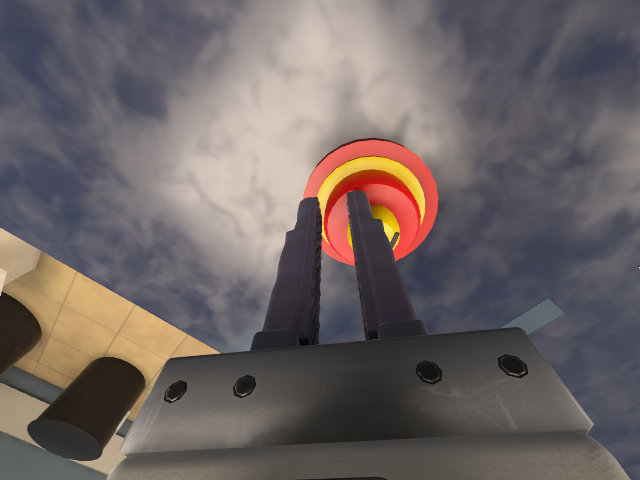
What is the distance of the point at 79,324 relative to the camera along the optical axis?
1665mm

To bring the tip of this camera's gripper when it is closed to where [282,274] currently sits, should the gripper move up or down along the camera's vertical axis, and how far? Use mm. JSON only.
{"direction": "down", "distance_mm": 33}

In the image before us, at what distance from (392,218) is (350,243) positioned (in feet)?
0.10

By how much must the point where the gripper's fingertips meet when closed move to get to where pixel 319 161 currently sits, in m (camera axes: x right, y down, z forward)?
(-0.009, -0.039, 0.041)

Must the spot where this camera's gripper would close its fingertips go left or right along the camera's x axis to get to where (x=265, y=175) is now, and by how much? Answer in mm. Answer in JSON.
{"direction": "left", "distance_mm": 50}

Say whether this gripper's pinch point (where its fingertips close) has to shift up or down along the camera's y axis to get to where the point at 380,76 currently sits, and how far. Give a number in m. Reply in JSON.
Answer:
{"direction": "up", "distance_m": 0.086}

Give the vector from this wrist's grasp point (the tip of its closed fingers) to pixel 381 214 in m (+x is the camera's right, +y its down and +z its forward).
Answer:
(0.028, 0.005, -0.003)

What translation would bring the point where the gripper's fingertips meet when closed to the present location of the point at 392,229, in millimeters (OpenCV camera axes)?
(34, 14, -3)

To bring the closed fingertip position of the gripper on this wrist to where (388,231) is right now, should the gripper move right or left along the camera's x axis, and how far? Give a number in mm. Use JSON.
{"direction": "right", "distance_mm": 32}

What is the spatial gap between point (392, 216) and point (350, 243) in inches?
1.18

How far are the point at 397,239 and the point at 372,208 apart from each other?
0.95 inches

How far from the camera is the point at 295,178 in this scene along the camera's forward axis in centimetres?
21.5

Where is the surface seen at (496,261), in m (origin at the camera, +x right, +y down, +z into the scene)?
(0.147, 0.018, 0.233)

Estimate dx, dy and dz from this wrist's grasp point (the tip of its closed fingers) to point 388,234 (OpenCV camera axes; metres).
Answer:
(0.032, 0.016, -0.002)

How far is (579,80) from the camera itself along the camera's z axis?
0.566ft

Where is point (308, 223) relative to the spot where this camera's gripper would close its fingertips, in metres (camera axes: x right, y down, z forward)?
(-0.014, 0.012, -0.032)

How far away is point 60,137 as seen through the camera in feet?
0.71

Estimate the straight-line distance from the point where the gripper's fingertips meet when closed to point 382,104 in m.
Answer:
0.08

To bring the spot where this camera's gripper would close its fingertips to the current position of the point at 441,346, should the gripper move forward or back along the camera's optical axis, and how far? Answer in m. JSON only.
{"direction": "back", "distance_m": 0.109}

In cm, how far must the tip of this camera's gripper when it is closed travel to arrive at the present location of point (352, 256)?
4.3
